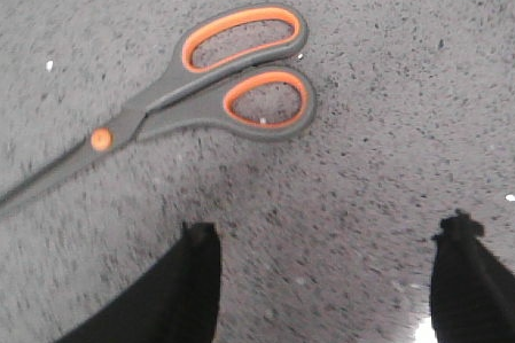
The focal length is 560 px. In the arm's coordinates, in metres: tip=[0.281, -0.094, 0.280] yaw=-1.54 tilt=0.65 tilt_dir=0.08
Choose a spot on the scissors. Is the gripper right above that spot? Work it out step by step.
Scissors: at (193, 98)
Spot straight below the gripper: (326, 269)
Gap right in the image ≈ -0.072 m
Gap up in the image ≈ 0.084 m
Image right, in the arm's axes = (cos(yaw), sin(yaw)) = (cos(-1.54), sin(-1.54)) = (0.031, -1.000)
Image up, in the arm's axes = (-sin(yaw), cos(yaw)) = (1.000, 0.031)
Move = gap right * image right + gap up * image up = -0.072 * (0.031, -1.000) + 0.084 * (1.000, 0.031) = (0.082, 0.075) m
Goal = tip + move = (0.281, -0.094) + (0.082, 0.075) = (0.363, -0.019) m
Distance to move = sqrt(0.082^2 + 0.075^2) = 0.111 m
Lined up (within 0.02 m)? 0.111 >= 0.02, so no
